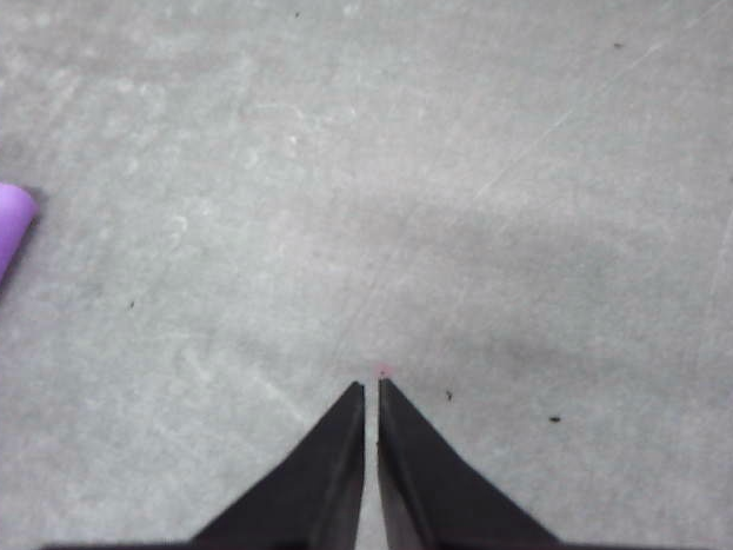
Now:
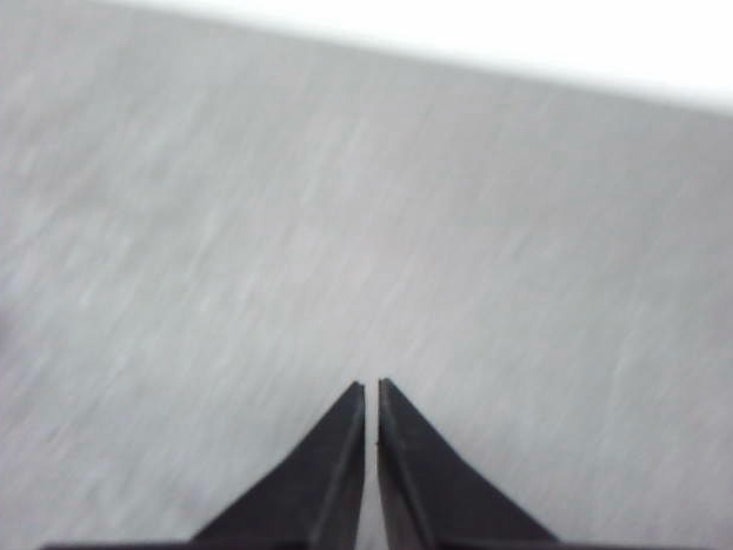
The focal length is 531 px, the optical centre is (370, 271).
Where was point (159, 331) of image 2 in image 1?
[212, 191]
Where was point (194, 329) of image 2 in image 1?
[247, 185]
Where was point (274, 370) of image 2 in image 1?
[335, 223]
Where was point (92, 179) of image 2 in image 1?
[113, 24]
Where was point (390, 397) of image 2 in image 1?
on the gripper
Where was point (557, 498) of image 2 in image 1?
[655, 338]
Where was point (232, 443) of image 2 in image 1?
[301, 301]
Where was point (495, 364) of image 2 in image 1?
[586, 194]
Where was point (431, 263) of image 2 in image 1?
[506, 77]
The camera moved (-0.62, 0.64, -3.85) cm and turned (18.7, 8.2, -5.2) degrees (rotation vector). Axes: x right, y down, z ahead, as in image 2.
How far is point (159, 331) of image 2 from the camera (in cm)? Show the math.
Same point in image 1: (212, 191)
Lens distortion: small
Corrected for the turn = (212, 191) rotated by (-18.7, -8.2, 5.2) degrees = (125, 348)
Parallax in x = 125 − 159 = -34 px
Pixels from centre = 125 − 370 = -245 px
Depth = (focal length × move right − pixels from centre × move ahead) / parallax = (531 × (-0.62) − (-245) × (-3.85)) / (-34) = (-329.22 − 943.25) / (-34) = -1272.47 / (-34) = 37.4 cm
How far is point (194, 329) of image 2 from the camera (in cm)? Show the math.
Same point in image 1: (247, 185)
Lens distortion: small
Corrected for the turn = (247, 185) rotated by (-18.7, -8.2, 5.2) degrees = (164, 345)
Parallax in x = 164 − 194 = -30 px
Pixels from centre = 164 − 370 = -206 px
Depth = (focal length × move right − pixels from centre × move ahead) / parallax = (531 × (-0.62) − (-206) × (-3.85)) / (-30) = (-329.22 − 793.1) / (-30) = -1122.32 / (-30) = 37.4 cm
